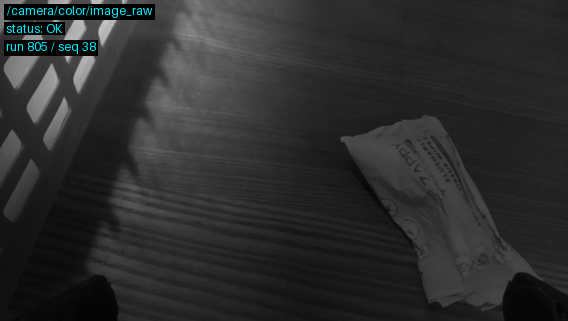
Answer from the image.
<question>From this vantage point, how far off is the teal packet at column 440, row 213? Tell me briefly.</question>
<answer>Its depth is about 198 millimeters.</answer>
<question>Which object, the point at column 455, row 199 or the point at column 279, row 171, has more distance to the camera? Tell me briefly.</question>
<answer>Farther: the point at column 279, row 171</answer>
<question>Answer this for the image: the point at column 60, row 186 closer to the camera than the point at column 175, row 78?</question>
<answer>Yes</answer>
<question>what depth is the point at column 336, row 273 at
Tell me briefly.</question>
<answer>About 221 millimeters.</answer>
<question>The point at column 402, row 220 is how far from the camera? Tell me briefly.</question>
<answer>227 millimeters or so.</answer>
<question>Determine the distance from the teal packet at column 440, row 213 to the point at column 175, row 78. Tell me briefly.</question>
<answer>Around 206 millimeters.</answer>
